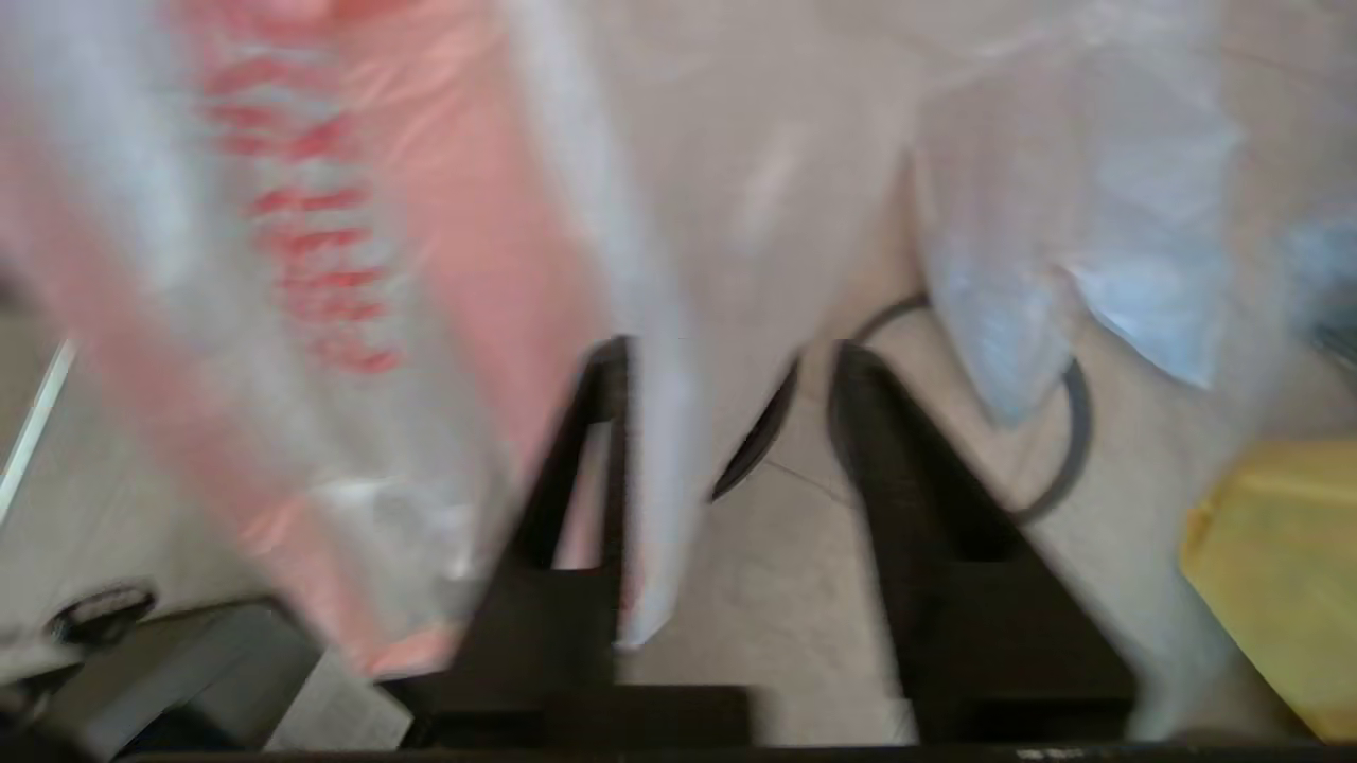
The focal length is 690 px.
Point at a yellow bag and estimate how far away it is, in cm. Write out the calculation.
Pixel: (1269, 544)
Edges: (1269, 444), (1269, 681)
Span in the image = 681 - 444 = 237 px
True span ≈ 20.0 cm
Distance = focal length * true span / span in the image = 690 * 20.0 / 237 = 58.2 cm
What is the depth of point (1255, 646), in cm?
57.1
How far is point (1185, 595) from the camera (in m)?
0.65
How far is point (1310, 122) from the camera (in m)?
0.74
